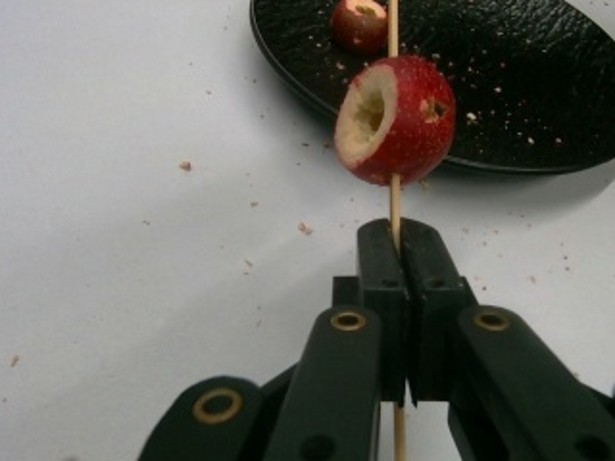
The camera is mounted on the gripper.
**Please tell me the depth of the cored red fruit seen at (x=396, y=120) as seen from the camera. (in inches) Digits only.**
3.2

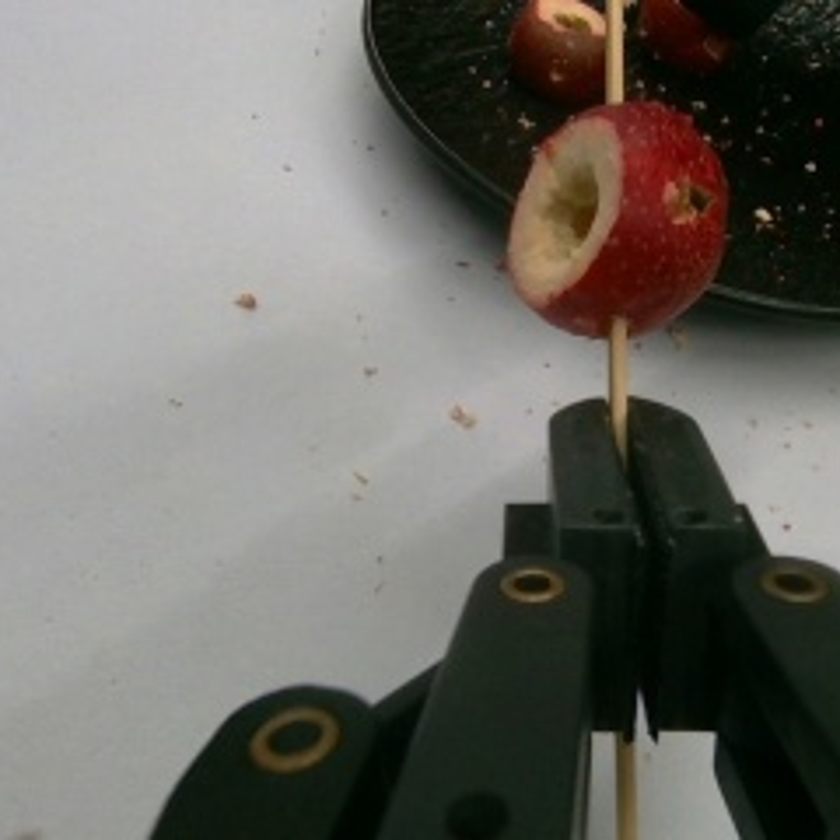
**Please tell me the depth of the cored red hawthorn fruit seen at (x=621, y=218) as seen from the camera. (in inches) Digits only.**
3.4

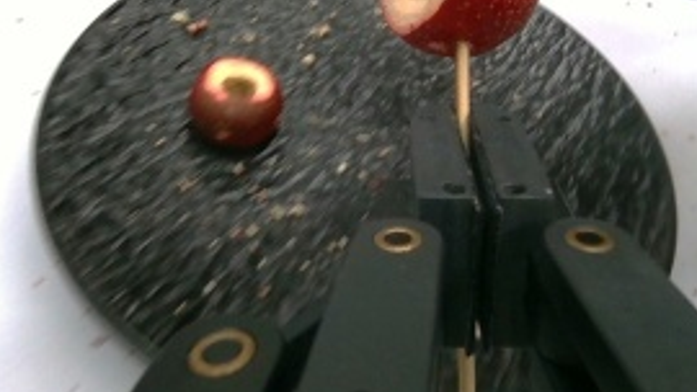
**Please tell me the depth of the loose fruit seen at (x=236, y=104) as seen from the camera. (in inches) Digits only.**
6.9

